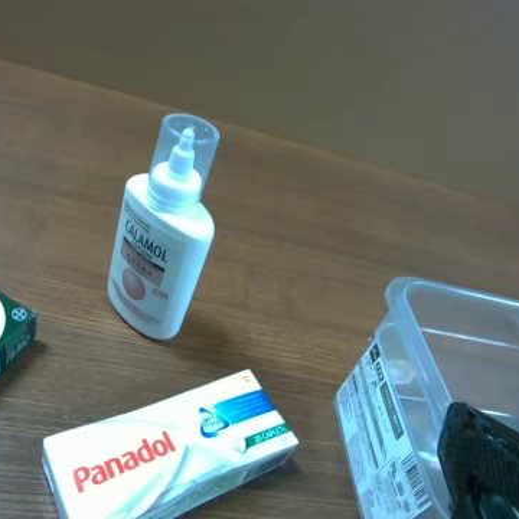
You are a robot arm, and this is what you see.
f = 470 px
In a left-right mirrored copy of this photo, which side shows the container @ 515,358, left or right?
Left.

Should a person facing the camera turn right to look at the white Calamol bottle @ 166,229?
Yes.

